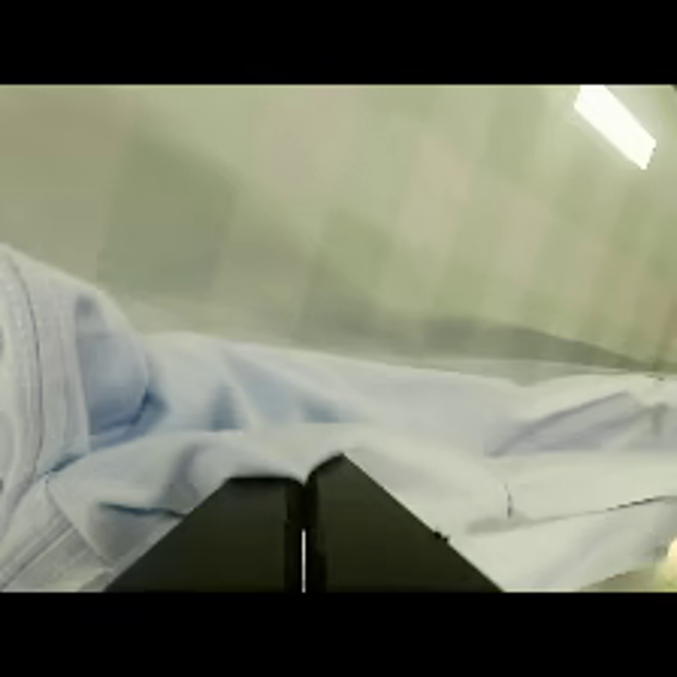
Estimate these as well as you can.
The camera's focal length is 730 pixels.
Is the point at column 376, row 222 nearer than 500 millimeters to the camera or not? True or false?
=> True.
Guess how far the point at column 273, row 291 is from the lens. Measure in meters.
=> 0.237
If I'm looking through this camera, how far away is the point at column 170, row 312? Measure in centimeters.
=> 21.1
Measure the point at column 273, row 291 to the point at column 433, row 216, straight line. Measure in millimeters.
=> 86
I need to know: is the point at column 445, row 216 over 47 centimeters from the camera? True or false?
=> False.
